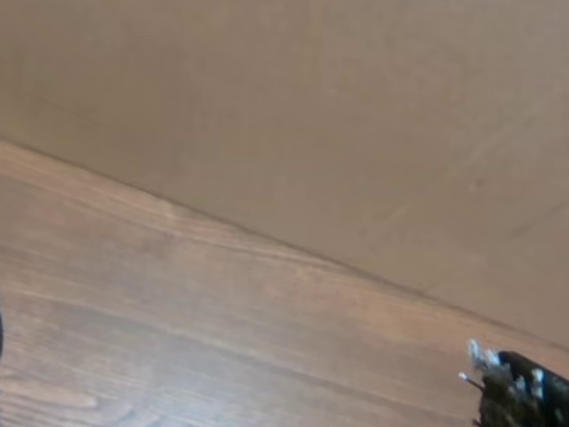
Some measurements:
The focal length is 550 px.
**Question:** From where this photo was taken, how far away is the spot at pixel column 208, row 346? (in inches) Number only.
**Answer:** 24.7

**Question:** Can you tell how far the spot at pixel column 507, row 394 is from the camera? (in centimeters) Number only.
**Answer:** 9.5

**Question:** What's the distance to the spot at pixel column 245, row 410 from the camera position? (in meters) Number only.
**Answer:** 0.612

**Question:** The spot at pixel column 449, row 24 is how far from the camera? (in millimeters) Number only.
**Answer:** 460

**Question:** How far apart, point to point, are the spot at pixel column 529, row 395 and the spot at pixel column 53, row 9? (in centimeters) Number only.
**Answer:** 51.2

